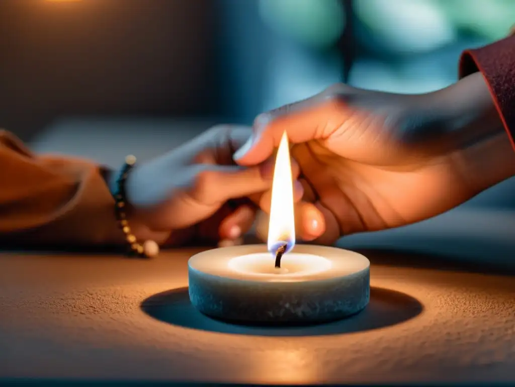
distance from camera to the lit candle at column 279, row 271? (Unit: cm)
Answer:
approximately 42.9 centimetres
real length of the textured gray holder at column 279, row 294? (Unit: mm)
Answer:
approximately 78 millimetres
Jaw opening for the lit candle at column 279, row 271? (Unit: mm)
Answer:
approximately 84 millimetres
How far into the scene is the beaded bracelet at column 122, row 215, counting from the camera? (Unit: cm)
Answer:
approximately 59.9 centimetres
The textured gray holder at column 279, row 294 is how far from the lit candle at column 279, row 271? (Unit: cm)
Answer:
approximately 2.7 centimetres
